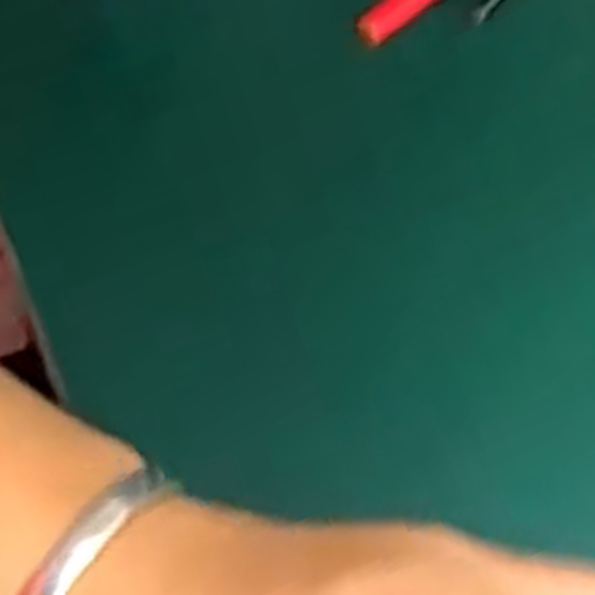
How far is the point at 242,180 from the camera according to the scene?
0.361 meters

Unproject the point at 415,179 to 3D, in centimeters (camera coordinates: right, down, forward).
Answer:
(3.3, -3.3, 35.7)

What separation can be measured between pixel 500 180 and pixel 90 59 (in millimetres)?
124

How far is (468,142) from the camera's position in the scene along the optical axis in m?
0.355

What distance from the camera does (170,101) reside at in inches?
14.43

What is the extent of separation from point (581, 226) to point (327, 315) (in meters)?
0.074

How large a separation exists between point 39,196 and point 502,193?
0.421 ft

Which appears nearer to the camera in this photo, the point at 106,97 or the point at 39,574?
the point at 39,574

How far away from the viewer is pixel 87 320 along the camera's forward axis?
35.6 cm

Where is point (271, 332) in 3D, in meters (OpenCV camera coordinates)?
(-0.007, 0.009, 0.353)

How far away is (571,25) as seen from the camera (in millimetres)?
365

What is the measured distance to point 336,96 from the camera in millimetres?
361

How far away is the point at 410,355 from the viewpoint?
347 millimetres

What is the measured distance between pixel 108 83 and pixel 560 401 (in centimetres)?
15.6

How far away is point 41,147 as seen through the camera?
36.8cm

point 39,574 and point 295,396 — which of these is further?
point 295,396

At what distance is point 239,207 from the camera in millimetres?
361

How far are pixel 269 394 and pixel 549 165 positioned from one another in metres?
0.100

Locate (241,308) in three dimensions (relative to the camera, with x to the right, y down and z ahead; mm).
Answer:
(-15, 3, 355)

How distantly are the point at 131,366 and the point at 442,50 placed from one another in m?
0.123
